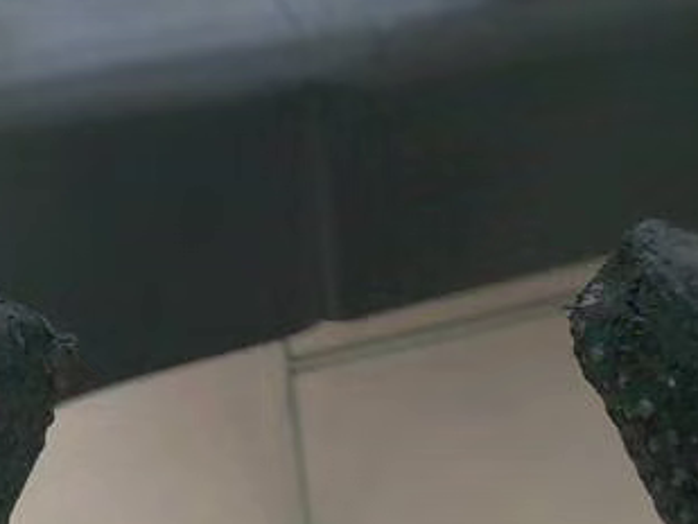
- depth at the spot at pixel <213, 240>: 10.9 in
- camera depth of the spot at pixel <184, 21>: 10.6 in
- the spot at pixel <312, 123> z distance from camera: 10.4 in
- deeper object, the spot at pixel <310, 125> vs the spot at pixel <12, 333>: The spot at pixel <310, 125>
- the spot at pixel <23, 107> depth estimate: 9.6 in
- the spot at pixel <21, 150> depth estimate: 9.6 in
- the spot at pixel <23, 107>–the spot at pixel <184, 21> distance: 2.2 in
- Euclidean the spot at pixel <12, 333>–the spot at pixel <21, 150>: 6.7 in
